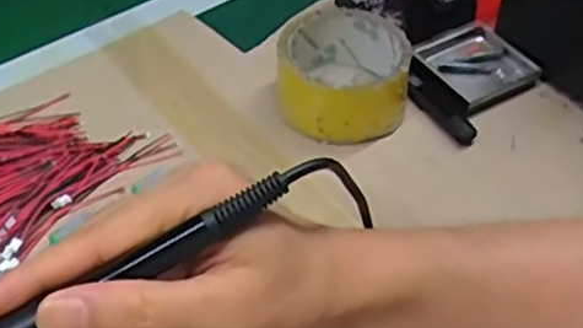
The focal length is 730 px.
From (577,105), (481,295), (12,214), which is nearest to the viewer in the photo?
(481,295)

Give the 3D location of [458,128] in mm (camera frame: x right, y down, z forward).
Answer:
(111, -24, 484)

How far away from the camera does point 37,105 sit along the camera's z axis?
0.494 metres

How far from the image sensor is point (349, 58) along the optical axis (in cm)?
52.5

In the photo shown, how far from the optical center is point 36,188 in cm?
43.0

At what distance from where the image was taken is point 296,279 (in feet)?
0.916

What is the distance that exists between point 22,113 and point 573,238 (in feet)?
1.148

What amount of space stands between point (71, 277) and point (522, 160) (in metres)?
0.323

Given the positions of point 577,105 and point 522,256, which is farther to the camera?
point 577,105

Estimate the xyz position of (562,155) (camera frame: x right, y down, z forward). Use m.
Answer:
(0.182, -0.006, 0.486)

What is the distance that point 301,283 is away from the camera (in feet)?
0.920

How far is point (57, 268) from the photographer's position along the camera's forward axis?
26.4 centimetres

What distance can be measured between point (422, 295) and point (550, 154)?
22.6 cm

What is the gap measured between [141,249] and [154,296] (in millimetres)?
21

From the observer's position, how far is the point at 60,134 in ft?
1.535

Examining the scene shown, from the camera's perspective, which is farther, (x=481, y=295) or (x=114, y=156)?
(x=114, y=156)

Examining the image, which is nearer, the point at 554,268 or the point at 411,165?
the point at 554,268

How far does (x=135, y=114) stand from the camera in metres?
0.494

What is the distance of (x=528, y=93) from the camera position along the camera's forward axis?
1.697 feet

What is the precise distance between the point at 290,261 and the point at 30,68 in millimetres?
311

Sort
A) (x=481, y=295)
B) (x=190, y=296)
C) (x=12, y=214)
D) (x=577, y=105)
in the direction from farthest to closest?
(x=577, y=105)
(x=12, y=214)
(x=481, y=295)
(x=190, y=296)

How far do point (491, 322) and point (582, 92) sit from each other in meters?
0.264

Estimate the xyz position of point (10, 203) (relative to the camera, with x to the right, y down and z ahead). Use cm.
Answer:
(-16.1, 2.3, 42.1)
